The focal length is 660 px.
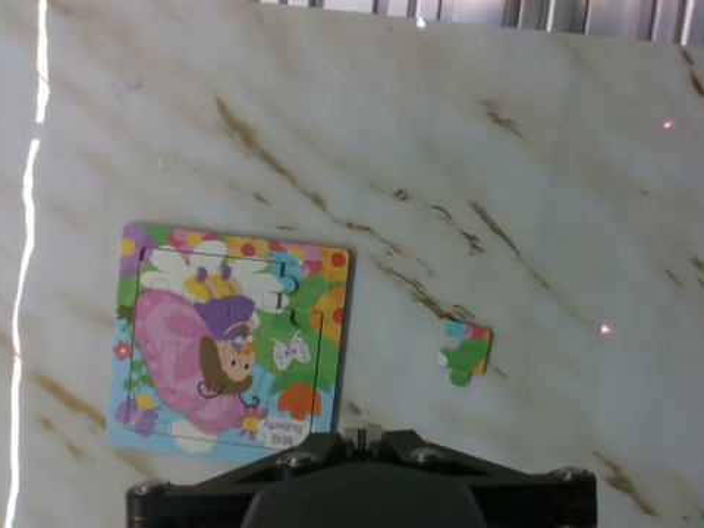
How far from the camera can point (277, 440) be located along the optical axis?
43.7 centimetres

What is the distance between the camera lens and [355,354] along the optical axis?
430mm

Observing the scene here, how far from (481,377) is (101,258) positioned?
0.852ft

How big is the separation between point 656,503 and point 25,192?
45.4 centimetres

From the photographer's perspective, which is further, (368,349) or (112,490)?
(112,490)

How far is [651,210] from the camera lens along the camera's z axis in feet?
1.314

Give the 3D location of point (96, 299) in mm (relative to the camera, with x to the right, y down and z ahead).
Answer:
(-169, 24, 446)

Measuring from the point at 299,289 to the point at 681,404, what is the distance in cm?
25.0

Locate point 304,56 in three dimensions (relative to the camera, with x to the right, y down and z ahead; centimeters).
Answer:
(-3.0, -13.0, 41.6)

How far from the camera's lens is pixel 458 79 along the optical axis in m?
0.406

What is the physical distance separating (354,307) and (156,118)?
17.6 cm

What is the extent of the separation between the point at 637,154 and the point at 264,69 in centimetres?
23.6

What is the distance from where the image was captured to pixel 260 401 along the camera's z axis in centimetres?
43.5

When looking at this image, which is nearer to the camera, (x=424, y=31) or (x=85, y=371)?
(x=424, y=31)

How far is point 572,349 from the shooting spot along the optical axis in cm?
41.4

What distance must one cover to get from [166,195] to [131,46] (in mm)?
97

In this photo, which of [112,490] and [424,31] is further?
[112,490]

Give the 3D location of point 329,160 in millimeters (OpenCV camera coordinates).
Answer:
(-14, -66, 420)

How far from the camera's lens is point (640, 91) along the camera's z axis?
395 mm

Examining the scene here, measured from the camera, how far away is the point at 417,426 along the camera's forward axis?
429 mm

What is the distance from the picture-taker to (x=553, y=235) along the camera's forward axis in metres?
0.409
